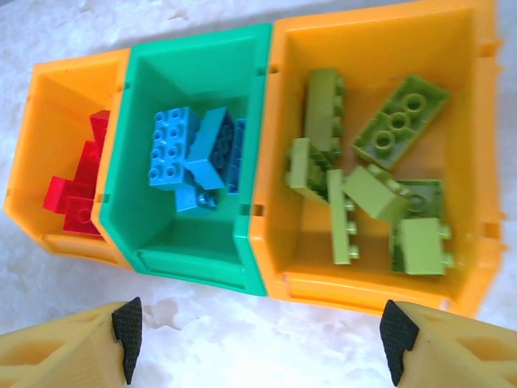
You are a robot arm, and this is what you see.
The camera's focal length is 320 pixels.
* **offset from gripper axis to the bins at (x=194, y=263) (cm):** left 4.8 / down 7.4
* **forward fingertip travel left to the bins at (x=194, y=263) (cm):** 12.3
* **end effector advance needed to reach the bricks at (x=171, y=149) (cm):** 17.0
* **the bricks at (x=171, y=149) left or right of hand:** left
